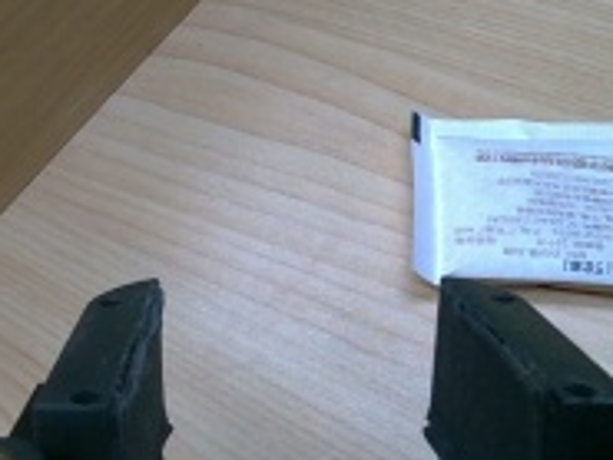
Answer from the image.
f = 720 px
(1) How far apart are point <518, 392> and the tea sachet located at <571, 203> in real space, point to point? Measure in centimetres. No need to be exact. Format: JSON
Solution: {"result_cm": 10}
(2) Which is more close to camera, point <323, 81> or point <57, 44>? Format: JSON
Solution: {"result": "point <57, 44>"}
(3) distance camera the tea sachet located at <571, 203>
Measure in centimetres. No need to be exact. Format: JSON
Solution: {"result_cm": 17}
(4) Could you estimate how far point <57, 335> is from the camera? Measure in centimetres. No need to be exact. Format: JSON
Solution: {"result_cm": 15}
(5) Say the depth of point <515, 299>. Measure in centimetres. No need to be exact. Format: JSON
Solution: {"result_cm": 9}
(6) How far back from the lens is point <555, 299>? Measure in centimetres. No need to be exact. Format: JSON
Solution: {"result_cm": 16}
